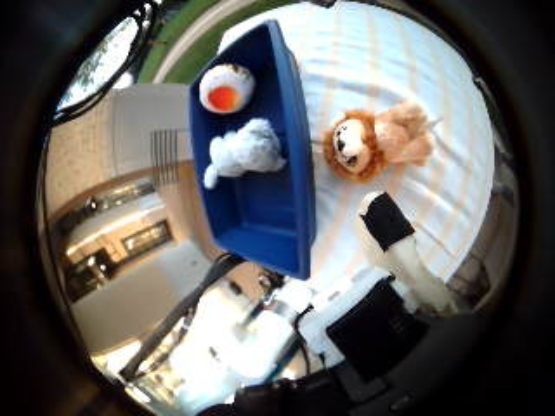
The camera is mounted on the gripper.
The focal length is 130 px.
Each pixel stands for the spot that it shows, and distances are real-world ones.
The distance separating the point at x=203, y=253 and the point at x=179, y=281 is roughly 1.061 metres.
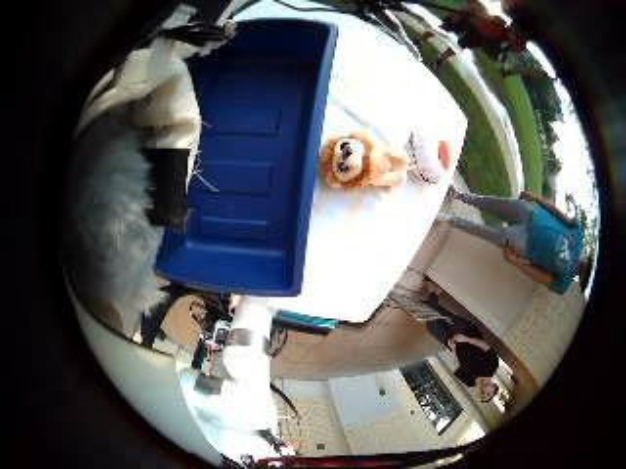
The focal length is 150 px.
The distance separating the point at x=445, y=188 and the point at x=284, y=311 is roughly 0.575 metres.
